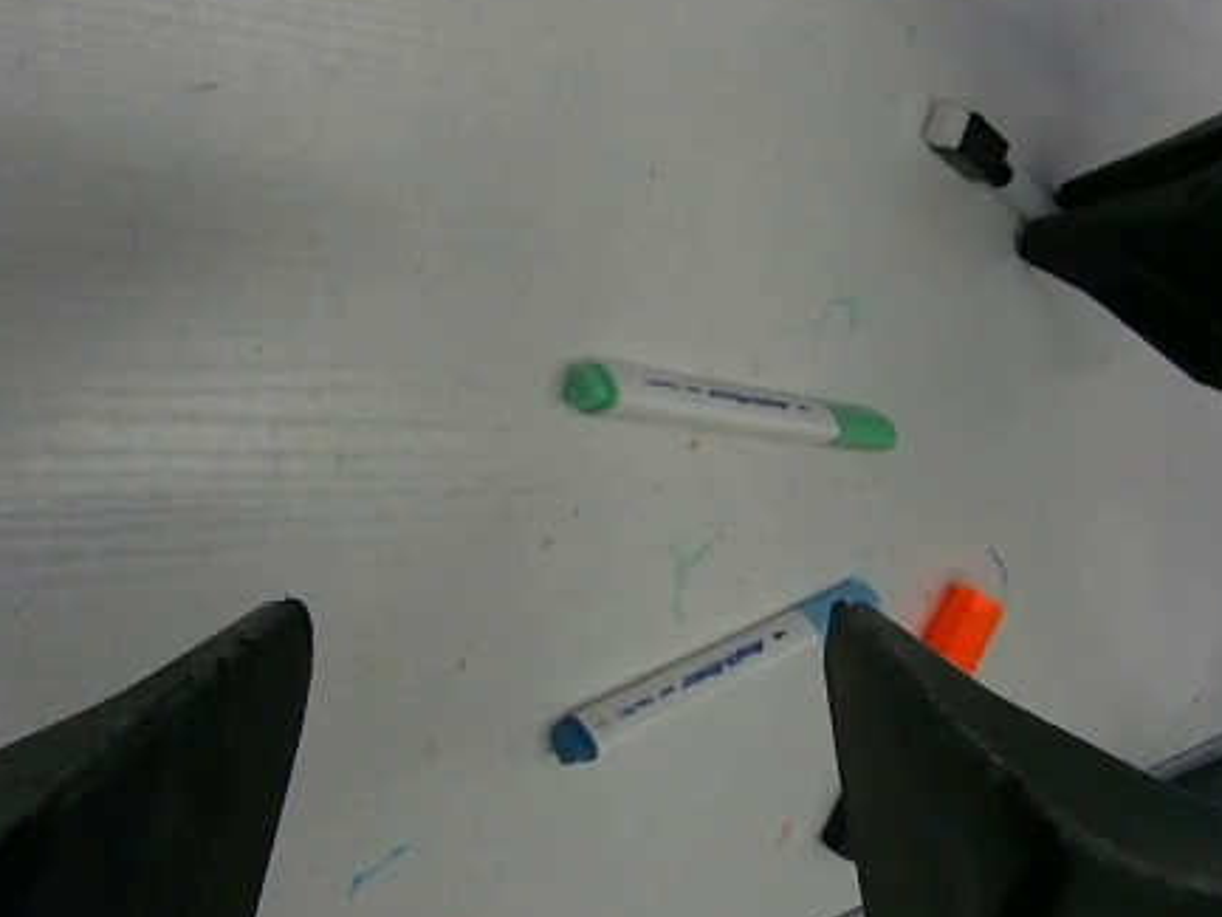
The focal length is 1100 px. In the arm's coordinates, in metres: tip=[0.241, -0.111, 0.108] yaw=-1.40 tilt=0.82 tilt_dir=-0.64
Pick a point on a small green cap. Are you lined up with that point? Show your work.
Small green cap: pixel (588, 387)
Spot straight below the gripper: (290, 414)
Offset right in the image ≈ 0.071 m
Offset up in the image ≈ -0.006 m, ignoring height (the point only appears above the landing spot because of the viewpoint)
Image right, in the arm's axes = (cos(yaw), sin(yaw)) = (cos(-1.40), sin(-1.40)) = (0.170, -0.985)
Image up, in the arm's axes = (-sin(yaw), cos(yaw)) = (0.985, 0.170)
Move = offset right × image right + offset up × image up = 0.071 × (0.170, -0.985) + (-0.006) × (0.985, 0.170) = (0.006, -0.071) m
Target = tip + move = (0.241, -0.111) + (0.006, -0.071) = (0.247, -0.182) m
Length of the move = √(0.006² + (-0.071)²) = 0.071 m
Lined up (within 0.02 m)? 0.071 ≥ 0.02, so no
